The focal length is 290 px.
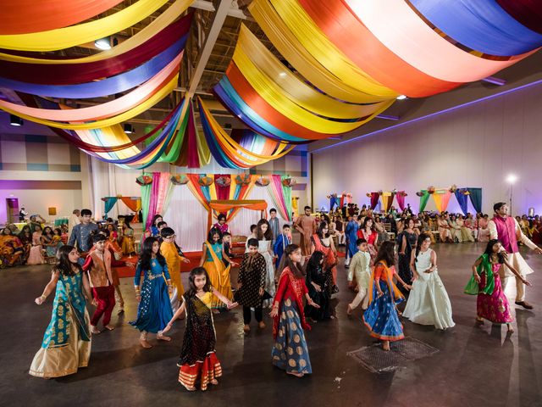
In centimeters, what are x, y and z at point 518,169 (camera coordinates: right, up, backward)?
(886, 123, -1048)

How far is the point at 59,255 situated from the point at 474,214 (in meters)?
13.7

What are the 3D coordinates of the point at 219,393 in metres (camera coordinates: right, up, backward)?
(-0.42, -1.56, -2.41)

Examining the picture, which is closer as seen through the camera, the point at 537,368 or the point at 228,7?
the point at 537,368

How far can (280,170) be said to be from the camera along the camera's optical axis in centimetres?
1875

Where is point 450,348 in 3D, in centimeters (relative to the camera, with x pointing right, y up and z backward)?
(187, -152, -306)

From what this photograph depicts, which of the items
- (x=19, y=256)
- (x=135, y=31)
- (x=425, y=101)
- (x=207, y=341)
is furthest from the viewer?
(x=425, y=101)

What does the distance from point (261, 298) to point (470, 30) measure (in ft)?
10.8

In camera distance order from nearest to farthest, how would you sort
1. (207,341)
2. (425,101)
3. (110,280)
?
(207,341) < (110,280) < (425,101)

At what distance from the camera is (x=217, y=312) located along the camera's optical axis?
13.8 ft

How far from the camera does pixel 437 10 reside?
2.29 meters

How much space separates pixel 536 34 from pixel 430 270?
2541mm

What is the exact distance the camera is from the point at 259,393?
240 cm

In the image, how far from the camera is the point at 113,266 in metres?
4.01

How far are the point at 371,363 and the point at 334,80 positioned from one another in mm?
3554

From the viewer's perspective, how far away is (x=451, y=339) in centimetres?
327

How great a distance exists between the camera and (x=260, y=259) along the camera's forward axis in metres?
3.49

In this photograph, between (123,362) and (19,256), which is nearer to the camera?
(123,362)

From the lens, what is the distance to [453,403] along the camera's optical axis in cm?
226

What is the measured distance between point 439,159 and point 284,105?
10.6 m

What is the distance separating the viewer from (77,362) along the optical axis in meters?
2.74

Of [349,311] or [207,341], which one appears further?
[349,311]

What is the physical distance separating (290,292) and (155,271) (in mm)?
1548
